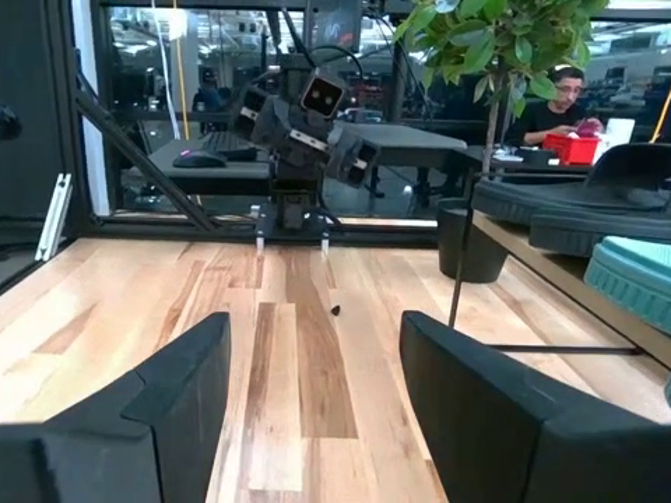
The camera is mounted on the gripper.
> How far is the black slide near (619, 189) beyond where the jaws currently end, along the gripper axis? In cm, please. Number only.
28.3
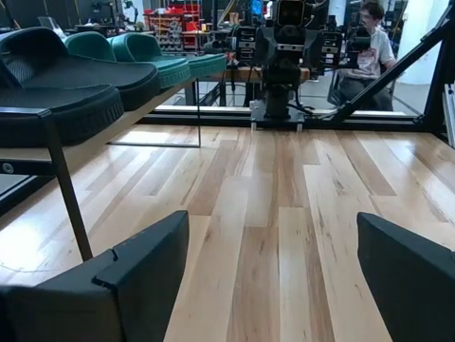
> How far is the black slide near (30, 48) beyond where the jaws currently end, along the gripper axis? In cm, please. Number only.
25.2
